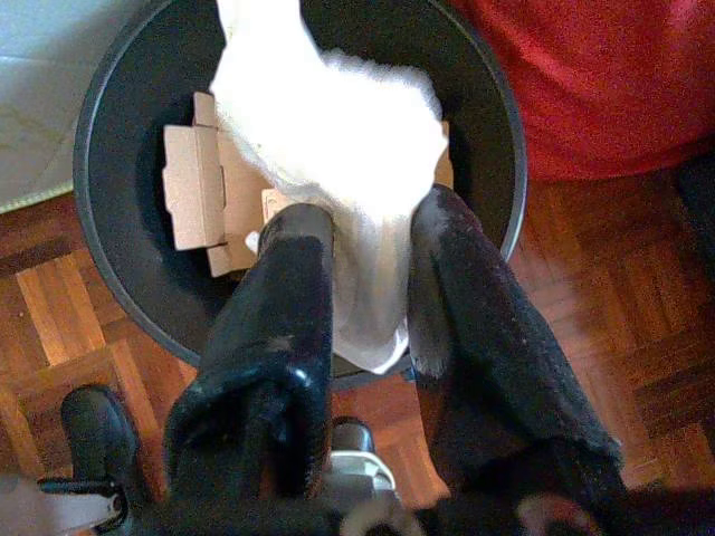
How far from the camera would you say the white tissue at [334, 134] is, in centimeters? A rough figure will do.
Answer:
8 cm
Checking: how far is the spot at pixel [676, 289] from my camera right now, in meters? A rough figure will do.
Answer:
0.62 m
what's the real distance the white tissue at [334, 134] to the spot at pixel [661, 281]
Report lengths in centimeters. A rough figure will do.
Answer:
69 cm
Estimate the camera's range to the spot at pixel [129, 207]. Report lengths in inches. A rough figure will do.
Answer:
14 in
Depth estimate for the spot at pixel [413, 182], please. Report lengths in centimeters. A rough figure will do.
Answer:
8 cm
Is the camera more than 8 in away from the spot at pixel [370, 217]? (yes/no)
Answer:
no
